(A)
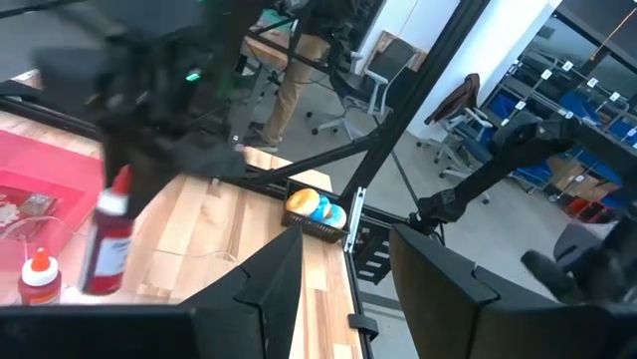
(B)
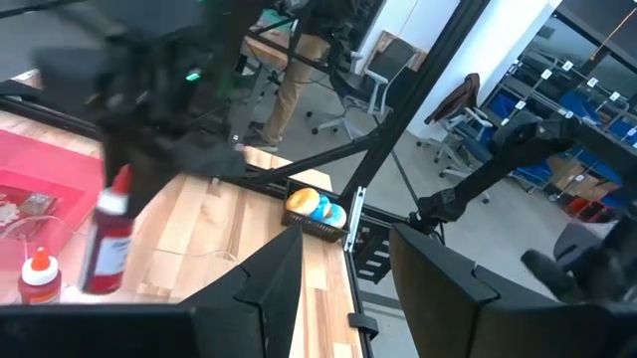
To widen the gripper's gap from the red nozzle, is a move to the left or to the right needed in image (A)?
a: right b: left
a: right
